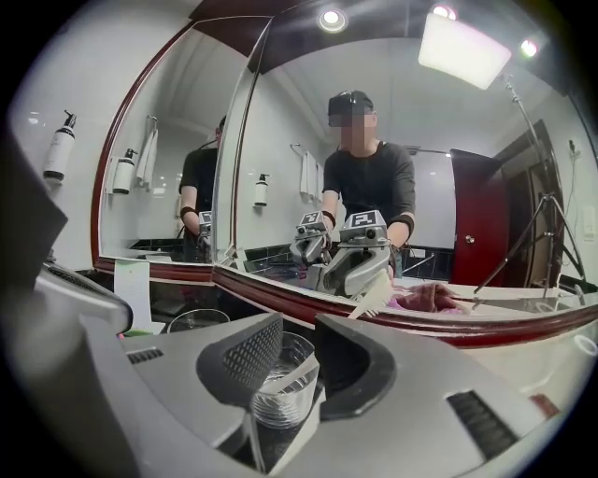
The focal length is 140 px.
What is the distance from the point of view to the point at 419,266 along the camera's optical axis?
1.759 meters

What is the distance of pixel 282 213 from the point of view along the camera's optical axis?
3.093 feet

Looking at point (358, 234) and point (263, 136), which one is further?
point (263, 136)

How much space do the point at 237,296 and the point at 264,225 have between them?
0.631 metres

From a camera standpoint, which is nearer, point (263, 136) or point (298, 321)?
point (298, 321)

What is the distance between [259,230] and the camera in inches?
30.05

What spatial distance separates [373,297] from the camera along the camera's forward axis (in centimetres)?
10.6

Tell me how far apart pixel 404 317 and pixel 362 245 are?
153 mm

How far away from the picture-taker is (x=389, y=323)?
4.43 inches

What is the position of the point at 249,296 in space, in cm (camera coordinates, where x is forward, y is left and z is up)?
(19.2, 7.4, -8.0)

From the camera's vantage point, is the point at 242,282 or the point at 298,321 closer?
the point at 298,321

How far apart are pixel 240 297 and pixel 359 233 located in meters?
0.242

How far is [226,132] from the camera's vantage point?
223 millimetres

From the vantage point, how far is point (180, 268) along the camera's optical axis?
226 mm

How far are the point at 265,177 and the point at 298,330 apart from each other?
0.714 m

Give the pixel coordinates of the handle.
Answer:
[291, 374]

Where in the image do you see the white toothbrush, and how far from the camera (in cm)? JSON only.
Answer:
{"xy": [378, 298], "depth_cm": 10.4}

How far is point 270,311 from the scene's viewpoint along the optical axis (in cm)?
17.3

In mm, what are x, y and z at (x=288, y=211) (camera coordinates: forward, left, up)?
(996, 86, 219)
